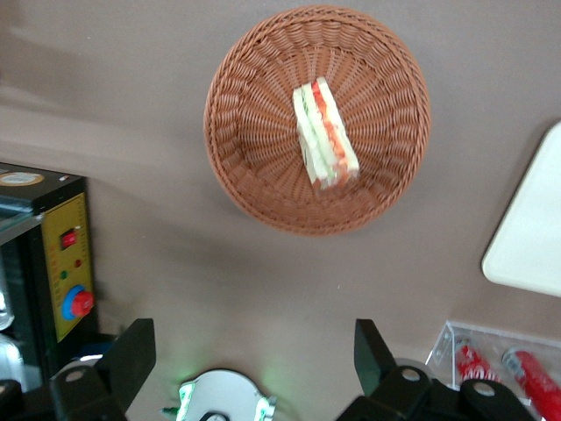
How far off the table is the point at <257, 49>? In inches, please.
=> 1.4
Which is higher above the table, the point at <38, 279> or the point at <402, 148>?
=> point at <38, 279>
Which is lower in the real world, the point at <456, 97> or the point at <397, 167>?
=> point at <456, 97>
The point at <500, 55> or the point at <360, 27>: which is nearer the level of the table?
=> point at <500, 55>
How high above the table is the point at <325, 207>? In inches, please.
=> 0.8
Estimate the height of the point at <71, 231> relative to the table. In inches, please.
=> 2.1
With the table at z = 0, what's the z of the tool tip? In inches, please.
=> 14.7
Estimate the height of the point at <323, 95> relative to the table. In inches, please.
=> 1.6
